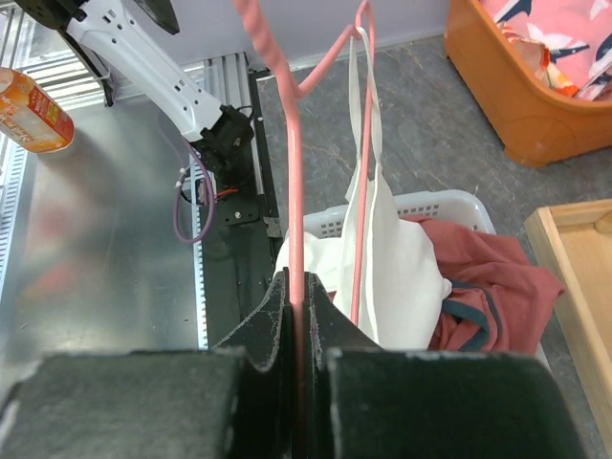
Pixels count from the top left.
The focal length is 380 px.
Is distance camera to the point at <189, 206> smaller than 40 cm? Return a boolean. False
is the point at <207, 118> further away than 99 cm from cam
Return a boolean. False
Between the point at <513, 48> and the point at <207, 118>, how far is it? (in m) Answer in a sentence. The straight-line distance between the point at <207, 118> and the point at <513, 48> is 0.437 m.
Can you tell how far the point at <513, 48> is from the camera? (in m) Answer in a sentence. The range from the camera to the point at <513, 48> is 0.514 m.
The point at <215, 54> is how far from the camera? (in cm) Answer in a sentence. The point at <215, 54> sits 80.0 cm from the camera.
